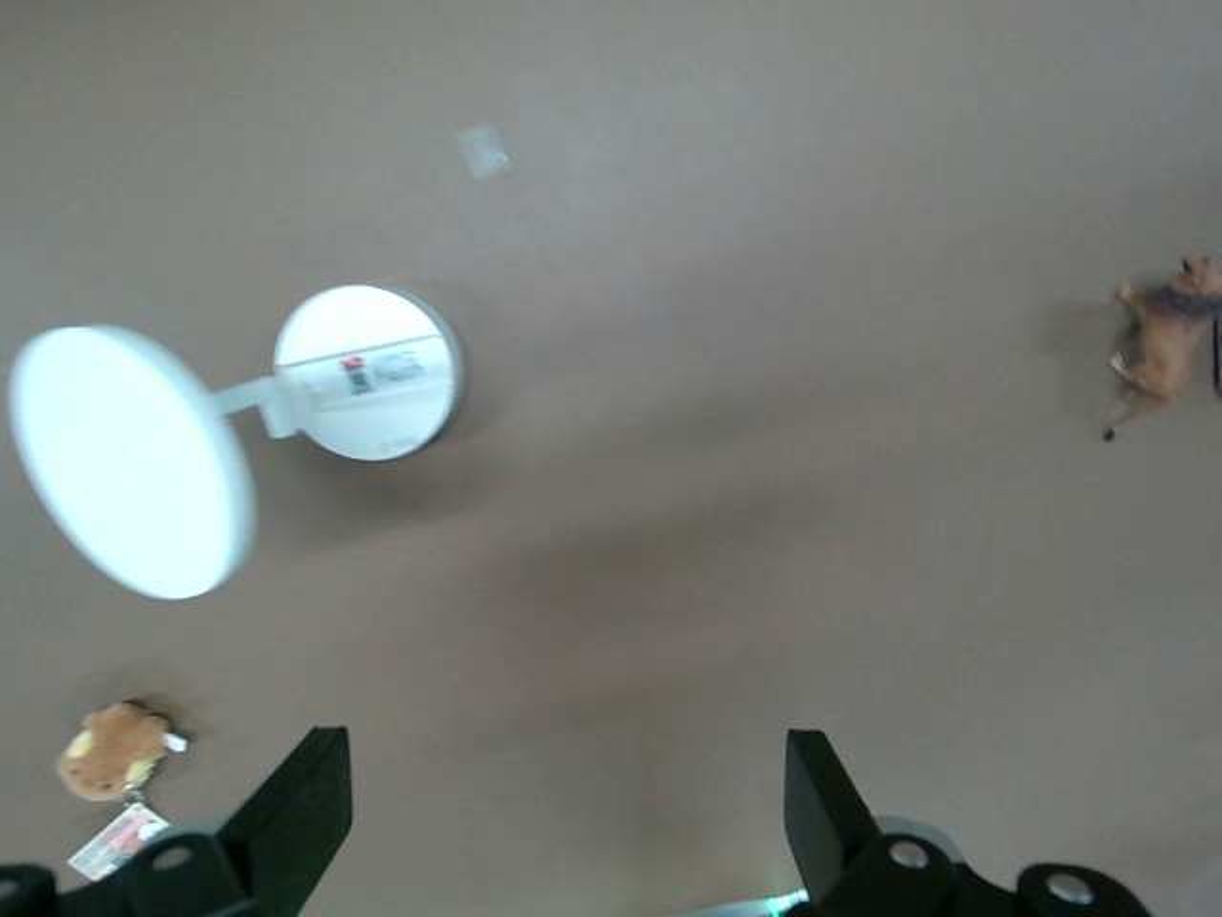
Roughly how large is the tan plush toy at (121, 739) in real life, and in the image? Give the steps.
True size ≈ 7.8 cm
Edge pixels: (86, 798), (142, 707)
Size in pixels = √((142 - 86)² + (798 - 707)²) = 107 px
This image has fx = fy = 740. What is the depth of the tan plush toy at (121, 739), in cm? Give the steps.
Distance = focal length × true size / size in pixels = 740 × 7.8 / 107 = 53.9 cm
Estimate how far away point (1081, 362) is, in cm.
52.9
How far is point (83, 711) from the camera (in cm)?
59.2
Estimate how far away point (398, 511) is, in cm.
55.1
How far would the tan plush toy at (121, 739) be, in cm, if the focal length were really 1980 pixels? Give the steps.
Distance = focal length × true size / size in pixels = 1980 × 7.8 / 107 = 144.3 cm
